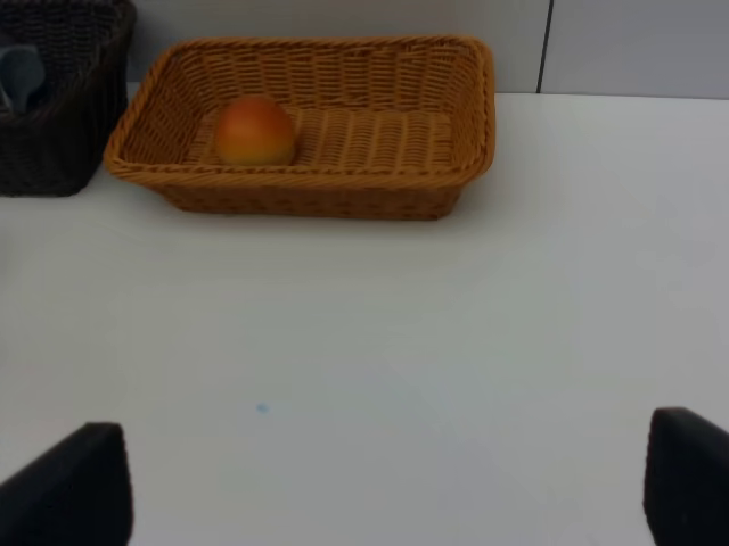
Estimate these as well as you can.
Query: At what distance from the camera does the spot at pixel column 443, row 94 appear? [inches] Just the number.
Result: 25.5
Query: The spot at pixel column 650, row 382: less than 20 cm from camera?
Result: no
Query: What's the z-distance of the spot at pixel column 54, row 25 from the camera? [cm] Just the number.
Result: 66.5
